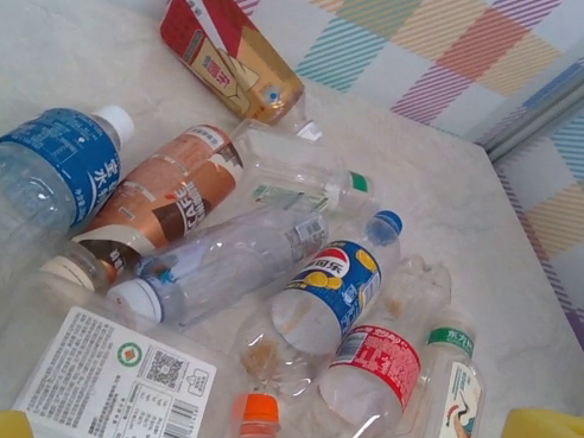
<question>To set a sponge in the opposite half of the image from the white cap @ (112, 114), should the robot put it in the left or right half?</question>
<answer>right</answer>
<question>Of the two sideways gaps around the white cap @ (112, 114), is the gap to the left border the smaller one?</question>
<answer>yes</answer>
